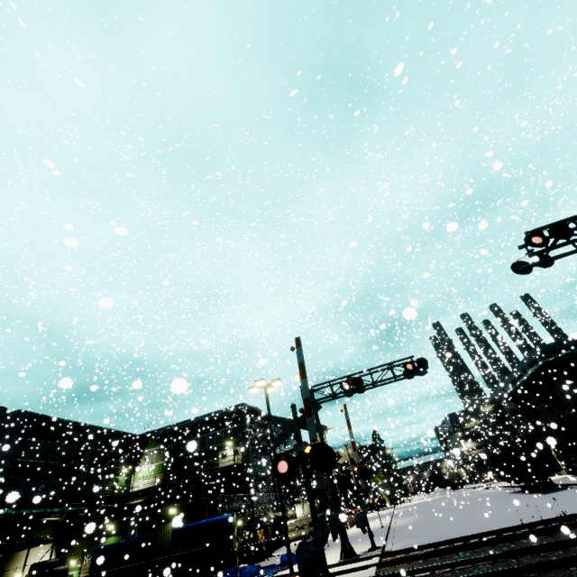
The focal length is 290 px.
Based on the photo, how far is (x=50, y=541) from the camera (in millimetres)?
21469

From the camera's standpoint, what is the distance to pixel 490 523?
16875mm

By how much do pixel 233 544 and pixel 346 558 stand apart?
17209 mm

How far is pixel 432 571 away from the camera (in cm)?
951

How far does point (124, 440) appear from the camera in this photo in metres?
37.9

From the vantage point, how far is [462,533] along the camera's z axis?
1603 centimetres

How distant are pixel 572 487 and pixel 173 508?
3369 centimetres

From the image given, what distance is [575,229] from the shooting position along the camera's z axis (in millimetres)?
11094

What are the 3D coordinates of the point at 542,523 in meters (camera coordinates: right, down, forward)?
(10.87, 10.06, 12.36)

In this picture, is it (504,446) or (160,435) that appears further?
(504,446)

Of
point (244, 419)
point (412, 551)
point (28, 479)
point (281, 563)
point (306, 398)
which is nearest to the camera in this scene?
point (306, 398)

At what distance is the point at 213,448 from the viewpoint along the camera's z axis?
36.1m

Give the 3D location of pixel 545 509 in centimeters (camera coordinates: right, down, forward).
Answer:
(1511, 1299, 1694)

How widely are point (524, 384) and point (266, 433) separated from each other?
3296cm

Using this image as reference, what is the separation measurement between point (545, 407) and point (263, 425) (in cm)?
3466

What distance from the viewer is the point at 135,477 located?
37062 millimetres

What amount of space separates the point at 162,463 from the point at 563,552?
1576 inches

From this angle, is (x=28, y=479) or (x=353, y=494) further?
(x=353, y=494)

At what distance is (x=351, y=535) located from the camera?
25.2 meters

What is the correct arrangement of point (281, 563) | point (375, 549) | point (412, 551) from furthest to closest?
point (281, 563), point (375, 549), point (412, 551)

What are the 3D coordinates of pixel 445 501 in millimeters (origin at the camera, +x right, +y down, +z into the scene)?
(22426, 30394, 41125)

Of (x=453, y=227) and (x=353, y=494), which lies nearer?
(x=453, y=227)

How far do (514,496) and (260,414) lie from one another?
27.5m
